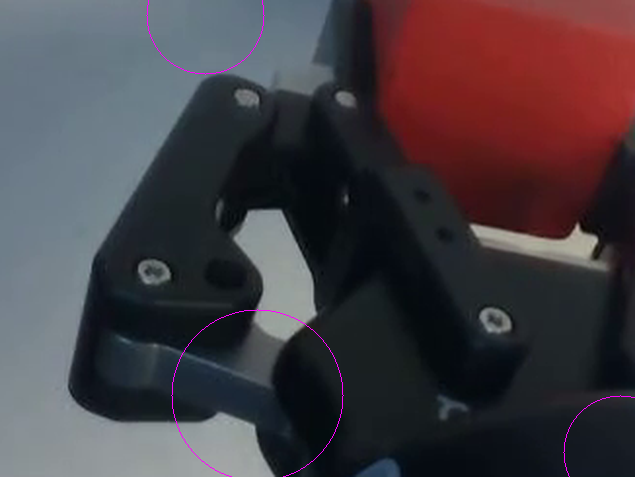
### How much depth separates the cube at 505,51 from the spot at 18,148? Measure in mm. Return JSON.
{"answer_mm": 130}

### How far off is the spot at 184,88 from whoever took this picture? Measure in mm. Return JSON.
{"answer_mm": 309}

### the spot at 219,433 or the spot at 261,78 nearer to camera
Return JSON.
{"answer": "spot at 261,78"}

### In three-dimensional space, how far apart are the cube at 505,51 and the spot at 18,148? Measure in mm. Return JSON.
{"answer_mm": 170}

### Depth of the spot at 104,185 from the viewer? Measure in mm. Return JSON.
{"answer_mm": 328}

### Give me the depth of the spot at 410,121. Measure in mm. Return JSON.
{"answer_mm": 198}

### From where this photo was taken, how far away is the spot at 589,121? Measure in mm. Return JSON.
{"answer_mm": 198}

